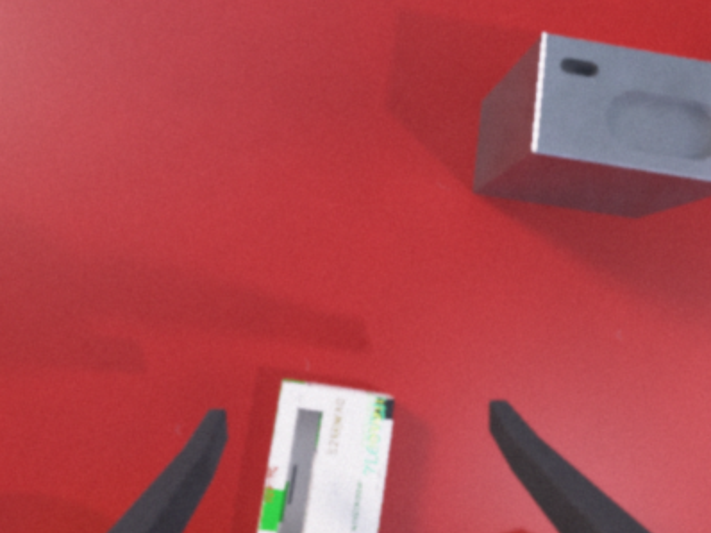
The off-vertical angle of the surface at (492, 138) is 0°.
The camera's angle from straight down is 10°.
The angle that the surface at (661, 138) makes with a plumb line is 90°.
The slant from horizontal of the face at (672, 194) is 90°.
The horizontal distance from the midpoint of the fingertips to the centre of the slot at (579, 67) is 13 centimetres.
